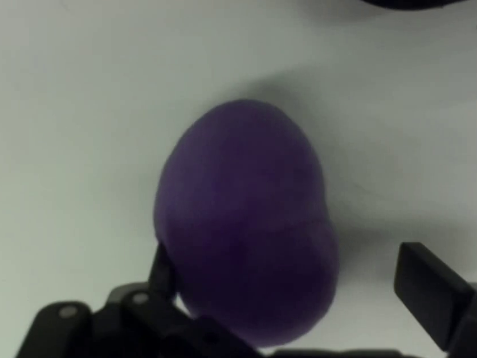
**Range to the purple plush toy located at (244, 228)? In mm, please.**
132 millimetres.

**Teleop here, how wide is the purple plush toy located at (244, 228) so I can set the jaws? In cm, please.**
5.8 centimetres.

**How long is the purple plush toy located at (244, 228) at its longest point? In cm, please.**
8.5 centimetres.

